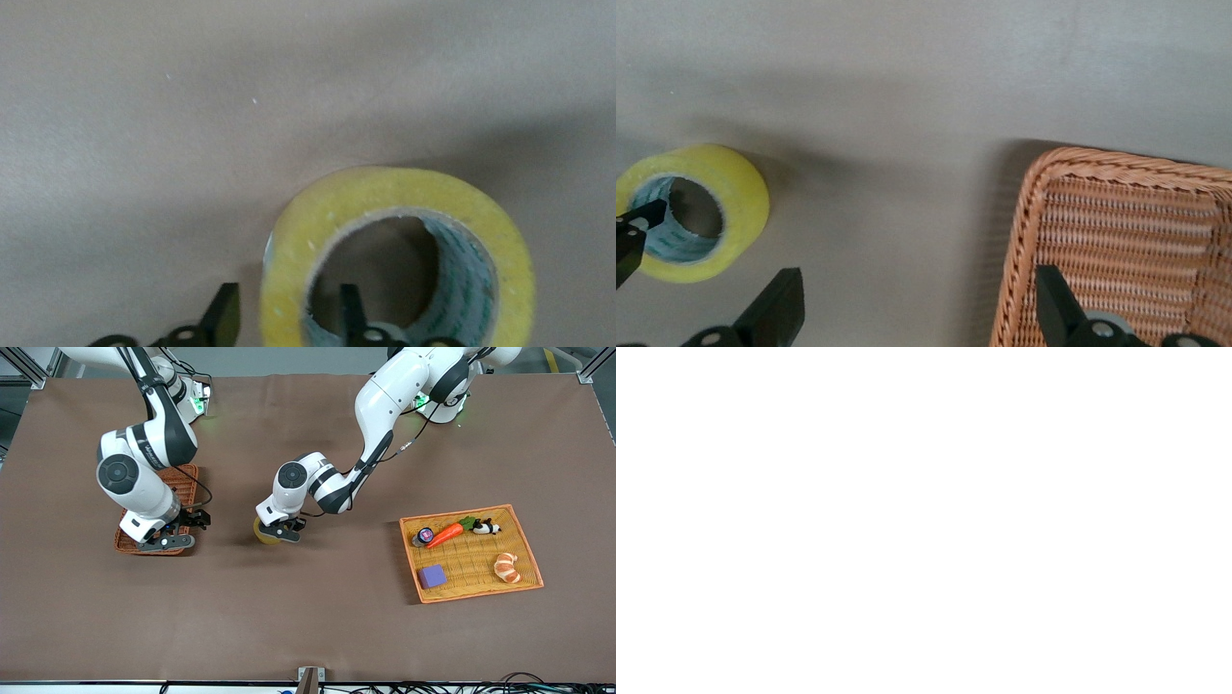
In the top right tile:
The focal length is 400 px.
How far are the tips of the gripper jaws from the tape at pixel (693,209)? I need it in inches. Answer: 10.7 inches
